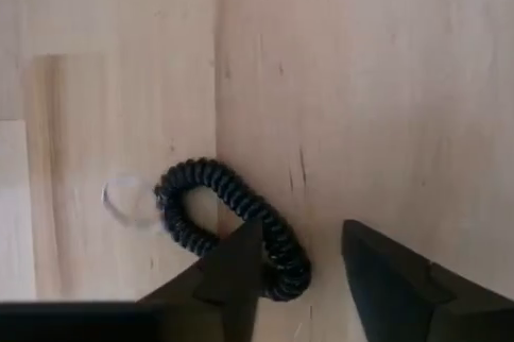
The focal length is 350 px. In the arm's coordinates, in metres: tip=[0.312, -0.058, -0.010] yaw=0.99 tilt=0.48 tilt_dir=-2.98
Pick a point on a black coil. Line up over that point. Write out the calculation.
Black coil: at (286, 271)
Going straight down, the gripper lands at: (305, 237)
Offset right in the picture: about -0.005 m
Offset up in the picture: about -0.009 m
Picture right, in the arm's axes = (cos(yaw), sin(yaw)) = (cos(0.99), sin(0.99)) = (0.549, 0.836)
Picture up, in the arm's axes = (-sin(yaw), cos(yaw)) = (-0.836, 0.549)
Move = offset right * picture right + offset up * picture up = -0.005 * (0.549, 0.836) + (-0.009) * (-0.836, 0.549) = (0.005, -0.009) m
Target = tip + move = (0.312, -0.058) + (0.005, -0.009) = (0.317, -0.067) m
Length of the move = sqrt(0.005^2 + (-0.009)^2) = 0.010 m
Already lined up (within 0.02 m)? 0.010 < 0.02, so yes
